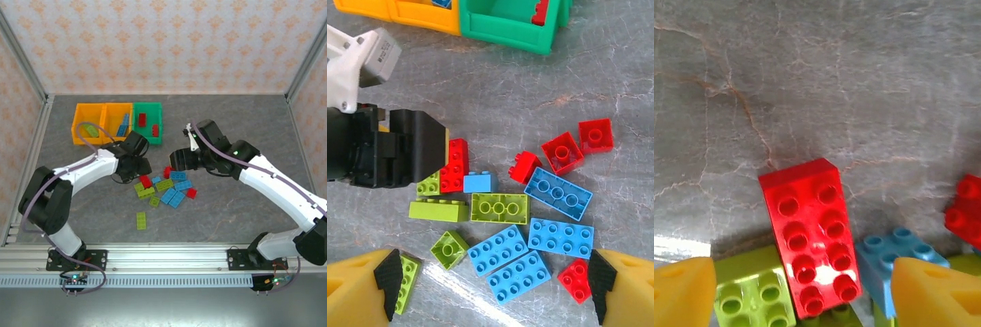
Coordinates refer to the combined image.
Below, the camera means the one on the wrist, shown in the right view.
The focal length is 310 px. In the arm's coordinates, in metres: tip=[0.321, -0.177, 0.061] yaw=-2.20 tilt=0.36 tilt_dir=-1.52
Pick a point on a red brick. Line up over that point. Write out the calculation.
Red brick: at (809, 237)
Spot straight below the gripper: (780, 228)
Error right in the picture ≈ 0.012 m
Error up in the picture ≈ -0.006 m
Picture right, in the arm's axes = (cos(yaw), sin(yaw)) = (cos(-2.20), sin(-2.20)) = (-0.589, -0.808)
Picture up, in the arm's axes = (-sin(yaw), cos(yaw)) = (0.808, -0.589)
Move = error right · picture right + error up · picture up = 0.012 · (-0.589, -0.808) + (-0.006) · (0.808, -0.589) = (-0.012, -0.006) m
New position = tip + move = (0.321, -0.177) + (-0.012, -0.006) = (0.309, -0.183) m
Length of the move = √((-0.012)² + (-0.006)²) = 0.013 m
Lined up before the move (within 0.02 m)? 0.013 < 0.02, so yes
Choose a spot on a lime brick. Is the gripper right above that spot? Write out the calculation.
Lime brick: at (752, 295)
Spot straight below the gripper: (780, 228)
Error right in the picture ≈ -0.013 m
Error up in the picture ≈ -0.029 m
Picture right, in the arm's axes = (cos(yaw), sin(yaw)) = (cos(-2.20), sin(-2.20)) = (-0.589, -0.808)
Picture up, in the arm's axes = (-sin(yaw), cos(yaw)) = (0.808, -0.589)
Move = error right · picture right + error up · picture up = -0.013 · (-0.589, -0.808) + (-0.029) · (0.808, -0.589) = (-0.016, 0.028) m
New position = tip + move = (0.321, -0.177) + (-0.016, 0.028) = (0.305, -0.149) m
Length of the move = √((-0.016)² + 0.028²) = 0.032 m
Lined up (within 0.02 m)? 0.032 ≥ 0.02, so no
